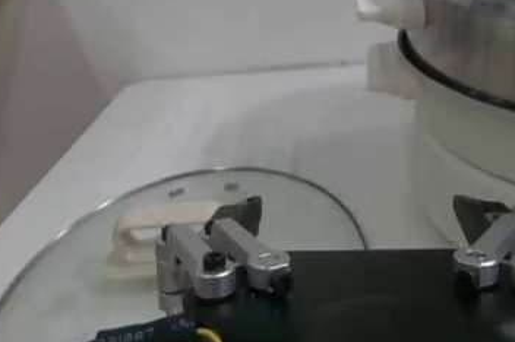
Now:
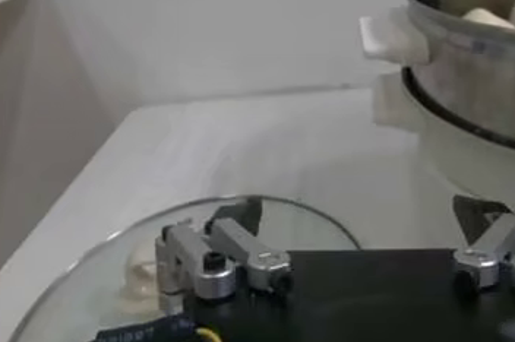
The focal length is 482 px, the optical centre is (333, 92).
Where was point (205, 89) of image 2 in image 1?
[201, 65]
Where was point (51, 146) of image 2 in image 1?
[46, 121]
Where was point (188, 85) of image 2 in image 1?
[183, 60]
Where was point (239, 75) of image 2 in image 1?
[235, 50]
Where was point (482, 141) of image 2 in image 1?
[478, 103]
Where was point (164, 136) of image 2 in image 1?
[159, 110]
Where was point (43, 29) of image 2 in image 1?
[37, 2]
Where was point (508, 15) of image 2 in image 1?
out of view
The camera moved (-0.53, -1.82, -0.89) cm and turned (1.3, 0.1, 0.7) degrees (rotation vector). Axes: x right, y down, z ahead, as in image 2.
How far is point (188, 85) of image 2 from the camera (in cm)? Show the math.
In image 1: (183, 60)
Lens distortion: small
Corrected for the turn = (183, 60) rotated by (-1.3, -0.1, -0.7) degrees = (182, 73)
Parallax in y = 73 - 85 = -12 px
Pixels from centre = 73 - 92 = -19 px
Depth = (focal length * move down - pixels from centre * move ahead) / parallax = (482 * (-1.82) - (-19) * (-0.89)) / (-12) = (-877.24 - 16.91) / (-12) = -894.15 / (-12) = 74.5 cm
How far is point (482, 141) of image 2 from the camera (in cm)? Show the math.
In image 1: (478, 103)
Lens distortion: small
Corrected for the turn = (478, 103) rotated by (-1.3, -0.1, -0.7) degrees = (477, 112)
Parallax in y = 112 - 141 = -29 px
Pixels from centre = 112 - 92 = 20 px
Depth = (focal length * move down - pixels from centre * move ahead) / parallax = (482 * (-1.82) - 20 * (-0.89)) / (-29) = (-877.24 - (-17.8)) / (-29) = -859.44 / (-29) = 29.6 cm
